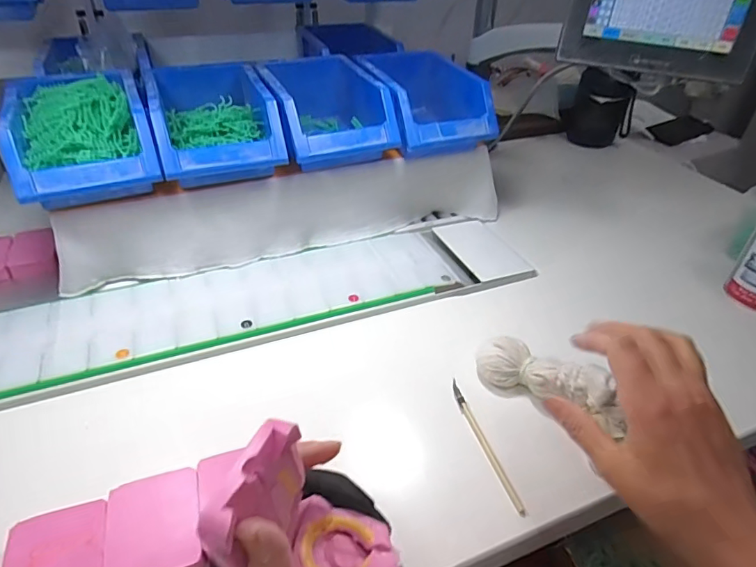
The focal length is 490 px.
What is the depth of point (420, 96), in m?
0.59
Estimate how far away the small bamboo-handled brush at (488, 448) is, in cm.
40.5
